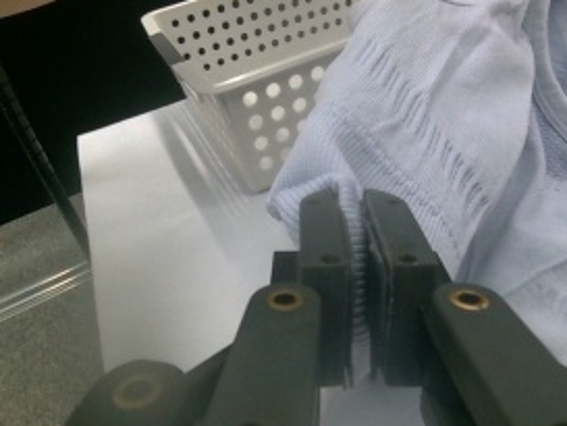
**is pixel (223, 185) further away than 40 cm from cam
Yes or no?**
no

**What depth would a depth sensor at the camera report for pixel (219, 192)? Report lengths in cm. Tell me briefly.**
Somewhere near 32.3 cm.

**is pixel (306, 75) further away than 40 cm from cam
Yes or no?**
no

